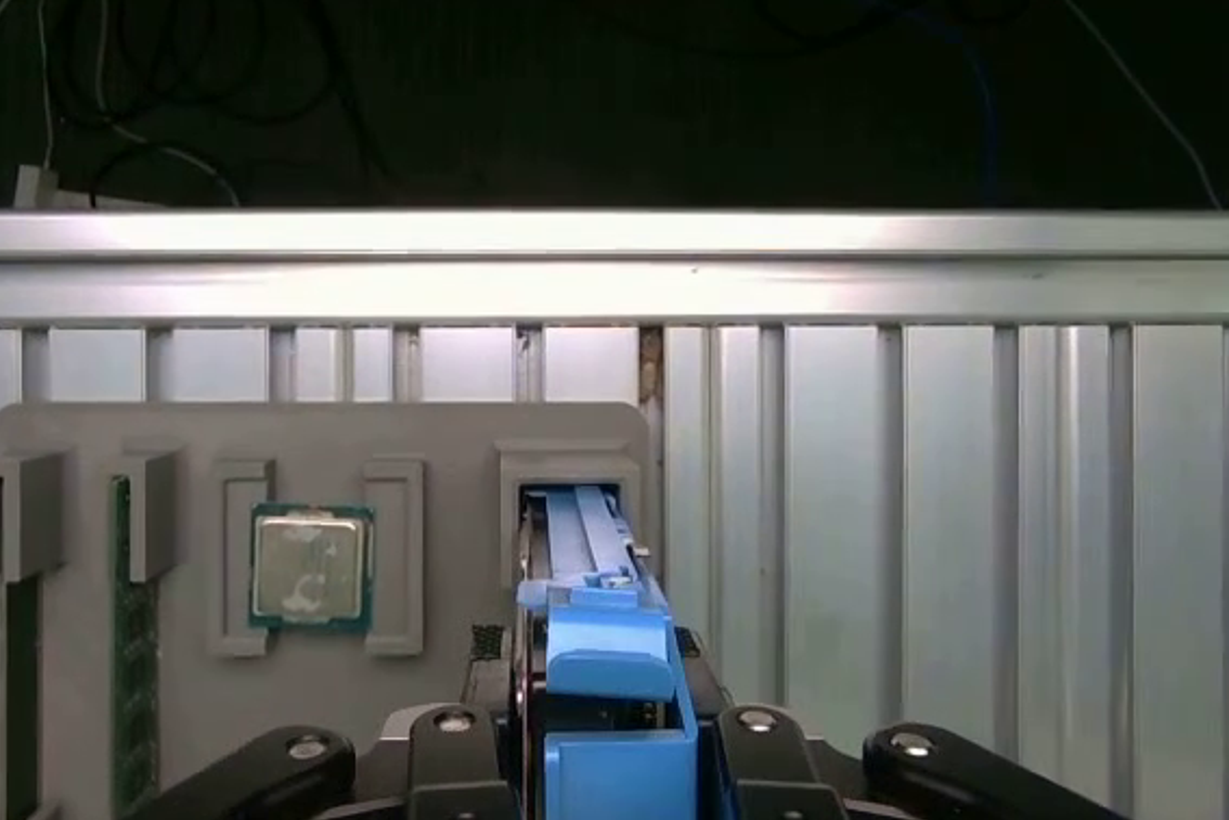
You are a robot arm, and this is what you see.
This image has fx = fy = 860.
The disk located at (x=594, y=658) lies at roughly twelve centimetres from the camera.
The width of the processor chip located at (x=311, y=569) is four centimetres.
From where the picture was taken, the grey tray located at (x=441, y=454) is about twenty-seven centimetres away.
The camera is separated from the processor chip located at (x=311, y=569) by twenty-six centimetres.
